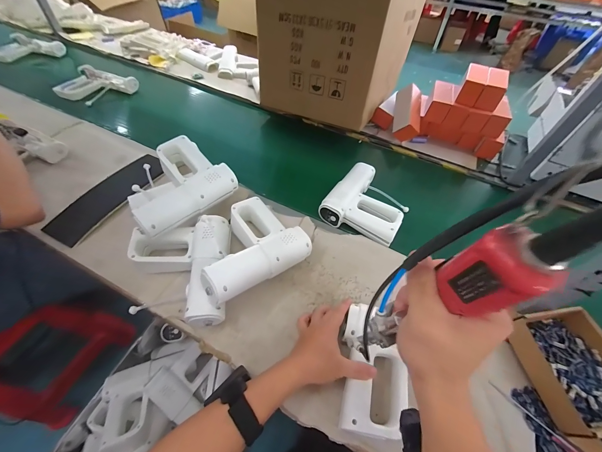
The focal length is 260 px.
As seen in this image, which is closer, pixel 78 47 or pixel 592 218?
pixel 592 218

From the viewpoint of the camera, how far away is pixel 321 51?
2.295ft

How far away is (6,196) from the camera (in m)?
0.55

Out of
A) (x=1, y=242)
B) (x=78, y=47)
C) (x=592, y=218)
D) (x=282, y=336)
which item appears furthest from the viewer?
(x=78, y=47)

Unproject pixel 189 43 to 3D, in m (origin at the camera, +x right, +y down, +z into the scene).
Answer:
(-0.553, -0.900, 1.264)

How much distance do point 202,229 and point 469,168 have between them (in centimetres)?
77.9

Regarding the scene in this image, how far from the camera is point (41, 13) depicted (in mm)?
1303

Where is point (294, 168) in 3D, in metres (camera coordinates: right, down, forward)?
(-0.028, -0.229, 1.028)

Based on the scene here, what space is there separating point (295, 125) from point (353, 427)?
909mm

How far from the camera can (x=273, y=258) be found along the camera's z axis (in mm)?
449

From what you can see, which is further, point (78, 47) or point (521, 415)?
point (78, 47)

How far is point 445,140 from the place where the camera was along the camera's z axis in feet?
2.85

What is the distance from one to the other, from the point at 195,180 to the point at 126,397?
0.57m

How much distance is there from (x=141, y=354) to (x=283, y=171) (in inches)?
30.85

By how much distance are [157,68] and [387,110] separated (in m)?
1.00

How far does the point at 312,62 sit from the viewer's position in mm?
727

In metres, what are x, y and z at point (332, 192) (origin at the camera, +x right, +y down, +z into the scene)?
(0.078, -0.082, 0.626)

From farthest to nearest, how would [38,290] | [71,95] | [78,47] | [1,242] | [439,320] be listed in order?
[78,47]
[71,95]
[38,290]
[1,242]
[439,320]

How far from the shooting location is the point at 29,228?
54.2cm

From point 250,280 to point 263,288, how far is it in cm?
7.5

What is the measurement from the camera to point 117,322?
98.2cm

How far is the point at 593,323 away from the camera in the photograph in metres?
0.44

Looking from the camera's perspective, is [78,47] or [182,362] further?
[78,47]
